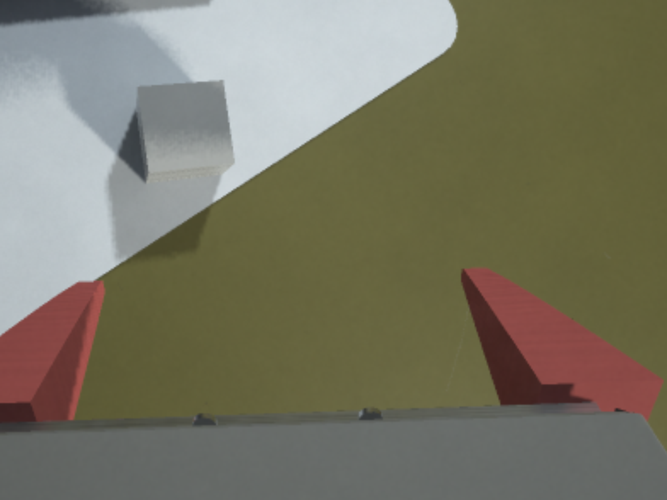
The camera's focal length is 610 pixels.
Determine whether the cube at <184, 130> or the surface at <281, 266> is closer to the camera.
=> cube at <184, 130>
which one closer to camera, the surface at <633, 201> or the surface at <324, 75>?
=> surface at <324, 75>
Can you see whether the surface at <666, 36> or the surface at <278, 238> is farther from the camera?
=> surface at <666, 36>
